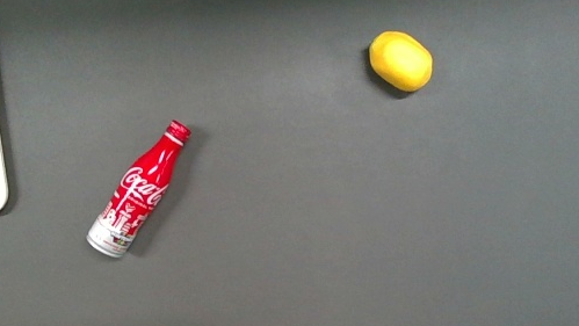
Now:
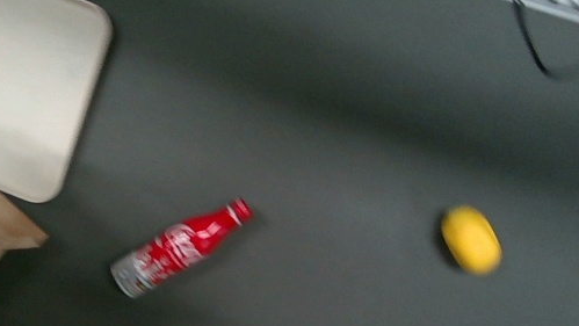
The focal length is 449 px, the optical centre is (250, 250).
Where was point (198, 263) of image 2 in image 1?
[162, 198]
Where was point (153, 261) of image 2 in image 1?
[120, 213]
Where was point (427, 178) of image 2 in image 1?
[336, 22]
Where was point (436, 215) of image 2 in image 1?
[361, 53]
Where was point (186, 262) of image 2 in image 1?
[149, 201]
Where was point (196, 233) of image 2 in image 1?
[148, 171]
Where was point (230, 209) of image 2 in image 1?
[168, 134]
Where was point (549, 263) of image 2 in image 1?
[486, 51]
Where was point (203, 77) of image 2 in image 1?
[88, 24]
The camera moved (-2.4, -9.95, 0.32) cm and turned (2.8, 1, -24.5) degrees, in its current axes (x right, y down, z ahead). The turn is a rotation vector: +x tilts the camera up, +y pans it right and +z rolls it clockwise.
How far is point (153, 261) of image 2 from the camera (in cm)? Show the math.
Match in image 1: (120, 213)
Lens distortion: small
Corrected for the turn = (120, 213) rotated by (-2.8, -1, 24.5) degrees = (135, 182)
Parallax in y = 182 - 261 = -79 px
Pixels from centre = 182 - 250 = -68 px
Depth = (focal length · move down - pixels from centre · move ahead) / parallax = (449 · (-9.95) - (-68) · 0.32) / (-79) = (-4467.55 - (-21.76)) / (-79) = -4445.79 / (-79) = 56.3 cm
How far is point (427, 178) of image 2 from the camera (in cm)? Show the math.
Match in image 1: (336, 22)
Lens distortion: small
Corrected for the turn = (336, 22) rotated by (-2.8, -1, 24.5) degrees = (406, 102)
Parallax in y = 102 - 178 = -76 px
Pixels from centre = 102 - 250 = -148 px
Depth = (focal length · move down - pixels from centre · move ahead) / parallax = (449 · (-9.95) - (-148) · 0.32) / (-76) = (-4467.55 - (-47.36)) / (-76) = -4420.19 / (-76) = 58.2 cm
